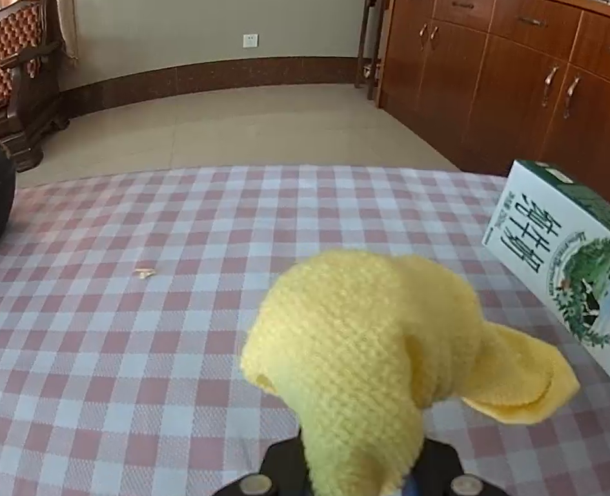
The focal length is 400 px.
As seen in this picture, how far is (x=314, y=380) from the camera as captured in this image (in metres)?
0.082

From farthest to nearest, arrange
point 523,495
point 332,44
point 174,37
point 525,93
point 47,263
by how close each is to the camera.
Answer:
point 332,44 > point 174,37 > point 525,93 > point 47,263 > point 523,495

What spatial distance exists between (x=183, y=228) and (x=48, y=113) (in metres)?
2.122

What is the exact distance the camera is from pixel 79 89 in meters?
2.006

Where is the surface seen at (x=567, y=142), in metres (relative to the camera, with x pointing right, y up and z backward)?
(0.710, 0.327, -0.898)

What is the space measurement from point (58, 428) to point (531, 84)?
51.05 inches

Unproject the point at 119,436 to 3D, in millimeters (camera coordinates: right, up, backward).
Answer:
(-84, -77, -145)

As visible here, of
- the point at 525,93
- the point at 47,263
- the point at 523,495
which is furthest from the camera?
the point at 525,93

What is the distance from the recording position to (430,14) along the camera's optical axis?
1414 millimetres

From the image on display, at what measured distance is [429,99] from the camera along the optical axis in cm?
156.1

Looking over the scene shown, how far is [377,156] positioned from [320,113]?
544mm

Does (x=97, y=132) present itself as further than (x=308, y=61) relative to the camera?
No

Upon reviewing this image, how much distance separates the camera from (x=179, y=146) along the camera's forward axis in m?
1.566

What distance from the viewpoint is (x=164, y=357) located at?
0.180m

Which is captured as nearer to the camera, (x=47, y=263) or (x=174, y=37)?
(x=47, y=263)

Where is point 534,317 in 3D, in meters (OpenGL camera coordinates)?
(0.133, -0.037, -0.199)

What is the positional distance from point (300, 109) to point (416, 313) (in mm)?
2018

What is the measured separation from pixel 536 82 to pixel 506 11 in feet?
0.959

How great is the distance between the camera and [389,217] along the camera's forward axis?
0.277 m

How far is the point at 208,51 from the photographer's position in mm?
2125

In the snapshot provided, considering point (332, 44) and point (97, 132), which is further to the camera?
point (332, 44)

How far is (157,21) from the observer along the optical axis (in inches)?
75.64

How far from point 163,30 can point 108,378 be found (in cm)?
237.3
